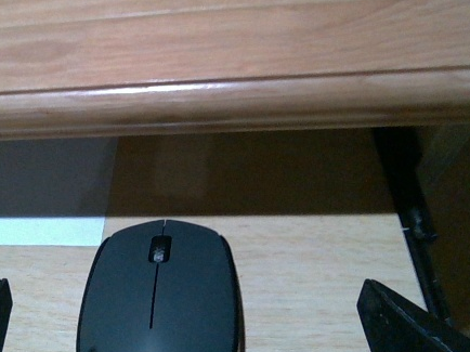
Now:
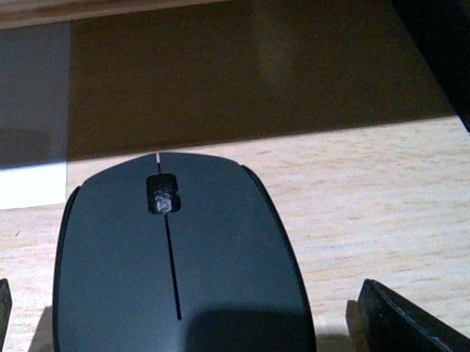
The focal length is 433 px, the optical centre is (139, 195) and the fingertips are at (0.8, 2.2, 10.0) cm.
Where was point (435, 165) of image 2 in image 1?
[370, 249]
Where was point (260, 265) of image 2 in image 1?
[209, 304]
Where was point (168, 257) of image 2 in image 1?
[152, 290]
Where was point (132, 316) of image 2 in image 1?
[124, 323]
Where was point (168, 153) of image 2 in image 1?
[172, 220]
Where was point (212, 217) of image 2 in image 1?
[188, 268]
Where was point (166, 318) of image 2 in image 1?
[142, 327]
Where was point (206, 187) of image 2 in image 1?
[190, 248]
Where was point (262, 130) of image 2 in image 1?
[247, 210]
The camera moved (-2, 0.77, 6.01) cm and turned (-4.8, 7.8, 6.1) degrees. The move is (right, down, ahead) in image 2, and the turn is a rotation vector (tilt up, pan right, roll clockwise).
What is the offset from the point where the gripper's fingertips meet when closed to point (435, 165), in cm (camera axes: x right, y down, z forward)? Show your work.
In image 1: (370, 249)
Lens distortion: small
Corrected for the turn = (370, 249) rotated by (4.8, -7.8, -6.1) degrees = (300, 190)
Parallax in x = 300 - 435 = -135 px
Pixels from centre = 300 - 139 = 161 px
Depth = (focal length * move right - pixels from centre * move ahead) / parallax = (433 * (-2) - 161 * 6.01) / (-135) = (-866 - 967.61) / (-135) = -1833.61 / (-135) = 13.6 cm
Right of the camera = (x - centre x) * depth / focal length = (435 - 139) * 13.6 / 433 = 9.3 cm
Down from the camera = (y - centre y) * depth / focal length = (165 - 195) * 13.6 / 433 = -0.9 cm
Offset = (right, down, depth) - fingertips = (9.3, -0.9, 13.6) - (0.8, 2.2, 10.0) = (8.5, -3.1, 3.6) cm
If I closed now, would that point be between the fingertips? no
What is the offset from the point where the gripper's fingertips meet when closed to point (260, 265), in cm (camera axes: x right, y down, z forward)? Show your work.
In image 1: (209, 304)
Lens distortion: small
Corrected for the turn = (209, 304) rotated by (4.8, -7.8, -6.1) degrees = (158, 260)
Parallax in x = 158 - 260 = -102 px
Pixels from centre = 158 - 139 = 19 px
Depth = (focal length * move right - pixels from centre * move ahead) / parallax = (433 * (-2) - 19 * 6.01) / (-102) = (-866 - 114.19) / (-102) = -980.19 / (-102) = 9.6 cm
Right of the camera = (x - centre x) * depth / focal length = (260 - 139) * 9.6 / 433 = 2.7 cm
Down from the camera = (y - centre y) * depth / focal length = (265 - 195) * 9.6 / 433 = 1.6 cm
Offset = (right, down, depth) - fingertips = (2.7, 1.6, 9.6) - (0.8, 2.2, 10.0) = (1.9, -0.6, -0.4) cm
If I closed now, would that point be between the fingertips? yes
